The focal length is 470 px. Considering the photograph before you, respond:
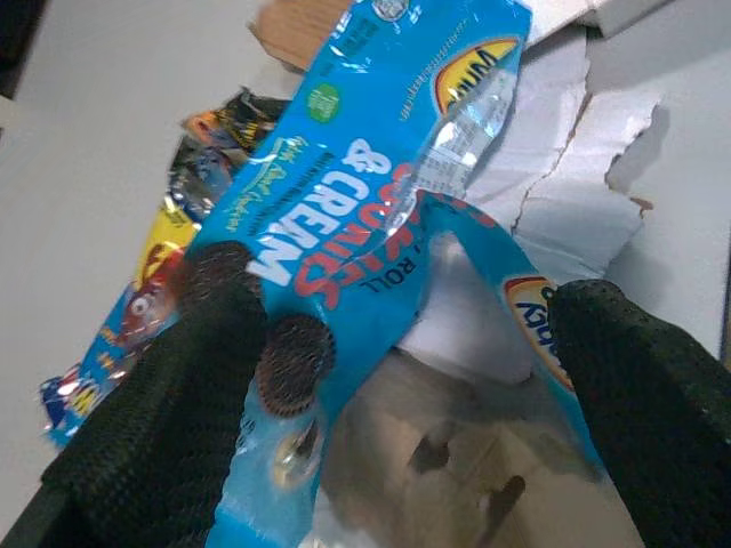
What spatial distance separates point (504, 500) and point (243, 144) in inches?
6.31

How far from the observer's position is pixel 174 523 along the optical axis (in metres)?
0.063

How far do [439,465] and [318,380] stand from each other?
0.044m

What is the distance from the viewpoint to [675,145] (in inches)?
5.06

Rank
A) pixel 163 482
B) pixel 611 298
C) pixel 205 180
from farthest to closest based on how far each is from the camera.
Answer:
pixel 205 180
pixel 611 298
pixel 163 482

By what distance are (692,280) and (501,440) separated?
0.067 m

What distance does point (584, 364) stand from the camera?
86mm

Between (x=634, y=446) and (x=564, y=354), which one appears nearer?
(x=634, y=446)

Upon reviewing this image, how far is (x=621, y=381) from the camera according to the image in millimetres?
74

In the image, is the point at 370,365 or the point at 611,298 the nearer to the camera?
the point at 611,298

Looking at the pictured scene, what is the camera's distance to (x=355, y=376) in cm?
13.9

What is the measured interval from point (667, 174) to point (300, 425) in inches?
4.83

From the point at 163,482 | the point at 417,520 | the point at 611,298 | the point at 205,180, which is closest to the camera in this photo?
the point at 163,482

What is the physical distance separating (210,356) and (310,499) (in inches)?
2.94

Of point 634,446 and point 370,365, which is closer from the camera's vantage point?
point 634,446

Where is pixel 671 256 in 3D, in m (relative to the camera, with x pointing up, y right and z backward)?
(0.005, 0.081, -0.124)

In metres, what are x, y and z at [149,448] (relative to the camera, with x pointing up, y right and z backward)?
(-0.022, -0.028, -0.058)

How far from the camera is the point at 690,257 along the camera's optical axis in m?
0.121

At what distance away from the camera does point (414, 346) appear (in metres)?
0.150

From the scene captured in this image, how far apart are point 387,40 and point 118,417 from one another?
0.137 meters

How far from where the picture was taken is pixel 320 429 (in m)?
0.130

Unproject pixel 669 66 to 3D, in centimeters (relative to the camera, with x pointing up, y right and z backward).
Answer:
(6.0, 8.7, -13.3)

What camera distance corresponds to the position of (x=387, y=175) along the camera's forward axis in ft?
0.482
